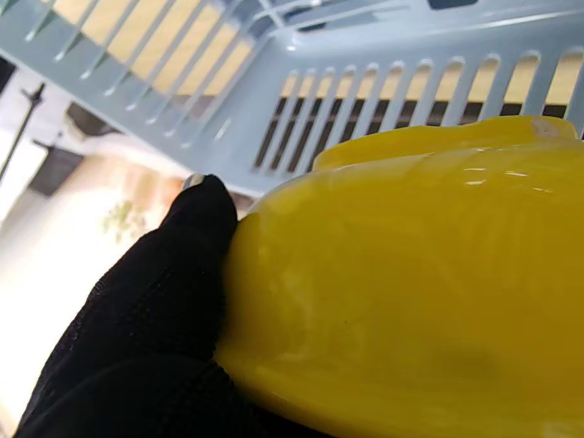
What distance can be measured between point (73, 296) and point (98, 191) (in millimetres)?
230

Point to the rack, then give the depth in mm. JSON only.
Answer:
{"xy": [334, 84], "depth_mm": 308}

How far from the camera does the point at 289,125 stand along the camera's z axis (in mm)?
320

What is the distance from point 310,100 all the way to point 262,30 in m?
0.079

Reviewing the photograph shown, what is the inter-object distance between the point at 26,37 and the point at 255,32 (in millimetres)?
183

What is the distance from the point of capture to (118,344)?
2.32 inches

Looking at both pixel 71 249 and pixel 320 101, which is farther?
pixel 71 249

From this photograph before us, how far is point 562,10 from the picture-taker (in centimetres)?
22.1

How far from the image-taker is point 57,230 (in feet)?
2.386

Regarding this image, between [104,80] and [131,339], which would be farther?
[104,80]

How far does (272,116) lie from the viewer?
0.330 meters

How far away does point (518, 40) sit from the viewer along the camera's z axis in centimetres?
23.6

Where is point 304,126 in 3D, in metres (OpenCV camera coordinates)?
(0.010, -0.081, 0.311)

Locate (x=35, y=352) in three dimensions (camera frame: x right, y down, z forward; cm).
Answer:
(-51.7, 26.9, 63.4)

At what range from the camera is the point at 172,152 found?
0.319 metres

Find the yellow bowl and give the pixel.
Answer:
[448, 289]

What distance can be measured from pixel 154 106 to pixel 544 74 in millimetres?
275

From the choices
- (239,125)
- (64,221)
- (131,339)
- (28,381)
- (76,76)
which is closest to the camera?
(131,339)

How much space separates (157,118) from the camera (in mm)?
298
